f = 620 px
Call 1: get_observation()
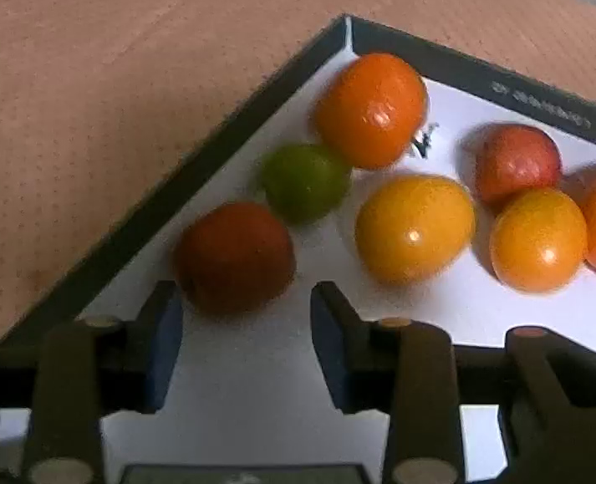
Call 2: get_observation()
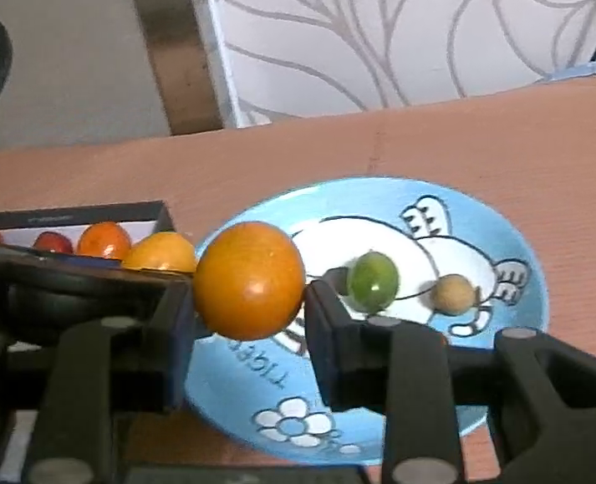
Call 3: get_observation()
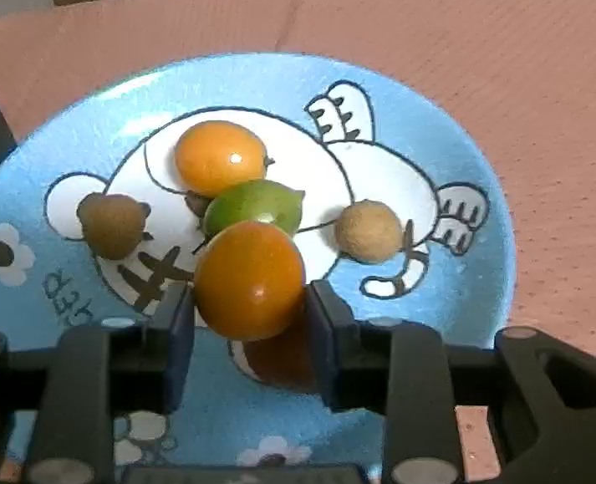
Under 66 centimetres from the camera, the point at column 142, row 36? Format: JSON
{"estimate": true}
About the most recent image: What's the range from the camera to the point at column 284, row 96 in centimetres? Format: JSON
{"estimate_cm": 27.6}
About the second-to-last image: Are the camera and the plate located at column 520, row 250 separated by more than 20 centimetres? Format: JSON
{"estimate": true}
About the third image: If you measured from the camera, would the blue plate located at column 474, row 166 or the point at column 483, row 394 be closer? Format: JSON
{"estimate": "point at column 483, row 394"}
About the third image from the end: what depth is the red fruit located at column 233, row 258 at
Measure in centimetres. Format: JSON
{"estimate_cm": 17.6}
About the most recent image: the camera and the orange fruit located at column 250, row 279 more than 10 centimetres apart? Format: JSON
{"estimate": true}
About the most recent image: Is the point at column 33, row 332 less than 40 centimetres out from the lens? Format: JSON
{"estimate": true}
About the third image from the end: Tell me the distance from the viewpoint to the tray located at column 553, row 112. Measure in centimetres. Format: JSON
{"estimate_cm": 20.2}
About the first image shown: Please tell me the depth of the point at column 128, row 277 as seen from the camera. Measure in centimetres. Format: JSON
{"estimate_cm": 17.9}
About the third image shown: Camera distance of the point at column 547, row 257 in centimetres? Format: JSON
{"estimate_cm": 23.1}
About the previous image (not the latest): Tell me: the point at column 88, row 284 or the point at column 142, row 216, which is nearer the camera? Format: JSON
{"estimate": "point at column 88, row 284"}
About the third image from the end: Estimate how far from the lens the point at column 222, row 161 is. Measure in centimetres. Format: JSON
{"estimate_cm": 19.7}
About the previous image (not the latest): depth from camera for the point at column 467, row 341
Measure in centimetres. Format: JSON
{"estimate_cm": 32.8}
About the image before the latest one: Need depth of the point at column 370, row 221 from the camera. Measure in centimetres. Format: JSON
{"estimate_cm": 40.3}
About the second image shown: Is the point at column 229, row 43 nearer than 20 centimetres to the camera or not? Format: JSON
{"estimate": false}
